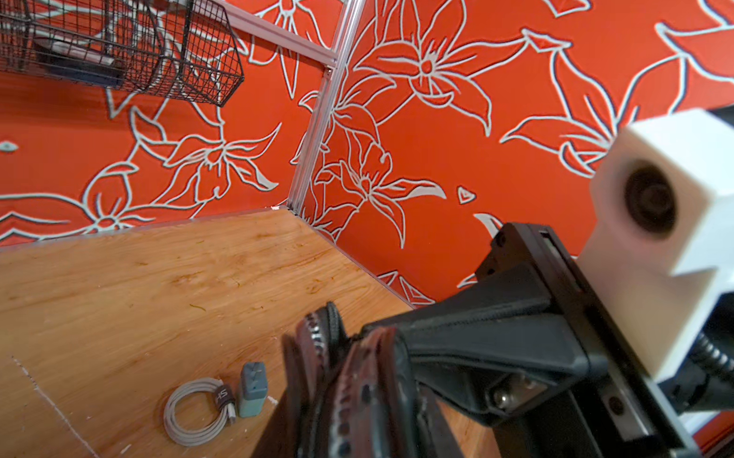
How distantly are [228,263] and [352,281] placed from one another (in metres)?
0.262

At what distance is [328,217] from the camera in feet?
3.014

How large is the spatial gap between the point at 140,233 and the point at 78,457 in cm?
37.1

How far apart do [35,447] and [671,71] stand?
92.4 centimetres

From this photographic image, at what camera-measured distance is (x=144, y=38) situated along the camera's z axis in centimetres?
46.4

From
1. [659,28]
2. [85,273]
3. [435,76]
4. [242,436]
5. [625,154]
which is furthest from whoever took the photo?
[435,76]

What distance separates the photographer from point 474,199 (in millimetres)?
694

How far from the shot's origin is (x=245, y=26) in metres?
0.579

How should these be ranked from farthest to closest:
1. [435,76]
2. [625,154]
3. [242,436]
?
[435,76]
[242,436]
[625,154]

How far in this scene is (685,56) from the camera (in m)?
0.493

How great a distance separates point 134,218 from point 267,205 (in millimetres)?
337

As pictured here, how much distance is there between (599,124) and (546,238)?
0.543m

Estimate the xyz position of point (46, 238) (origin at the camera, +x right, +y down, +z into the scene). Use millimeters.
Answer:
(-502, 14, 492)

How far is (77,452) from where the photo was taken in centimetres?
30.1

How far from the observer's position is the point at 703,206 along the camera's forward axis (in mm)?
77

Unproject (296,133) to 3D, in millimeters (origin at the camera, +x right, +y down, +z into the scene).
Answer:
(-189, -242, 847)

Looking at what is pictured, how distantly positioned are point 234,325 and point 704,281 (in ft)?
1.697

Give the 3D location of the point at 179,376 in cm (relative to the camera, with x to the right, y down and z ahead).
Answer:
(-23.4, 17.3, 39.6)

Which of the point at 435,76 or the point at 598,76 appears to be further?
the point at 435,76

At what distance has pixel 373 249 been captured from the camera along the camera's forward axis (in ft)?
2.796

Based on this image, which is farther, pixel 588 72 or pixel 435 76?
pixel 435 76

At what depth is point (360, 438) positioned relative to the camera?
0.069 m

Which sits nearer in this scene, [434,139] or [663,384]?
[663,384]
